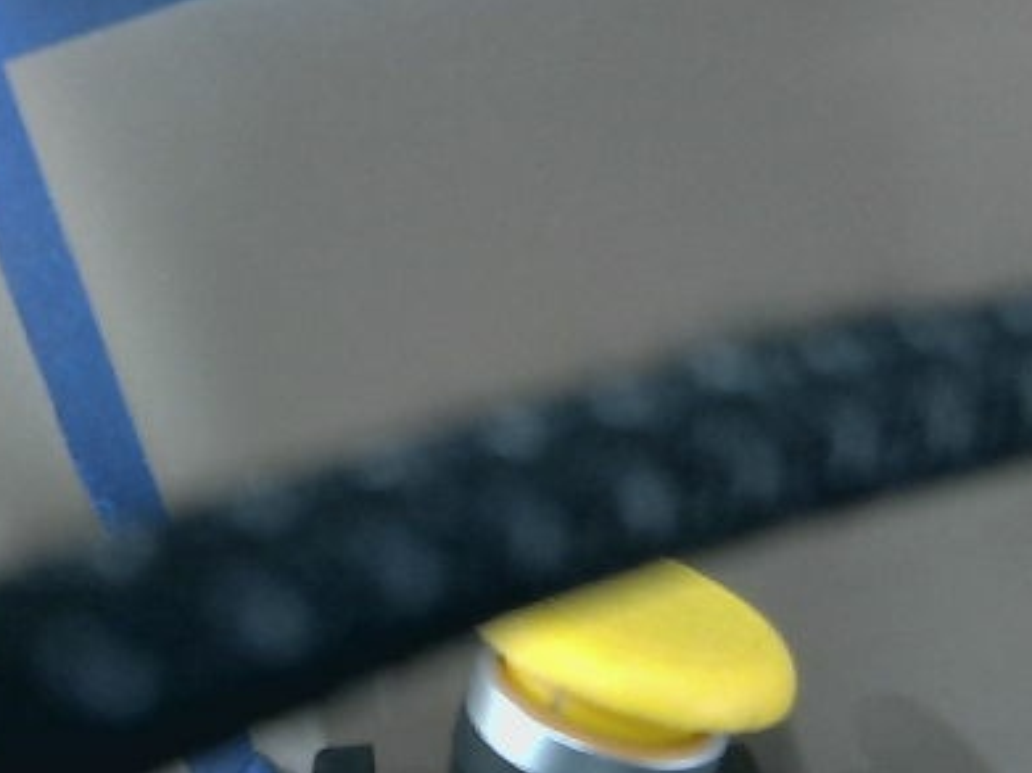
To fit around the yellow button, the fingers should spread 2.9 centimeters.
The camera depth at the yellow button is 13.3 centimeters.
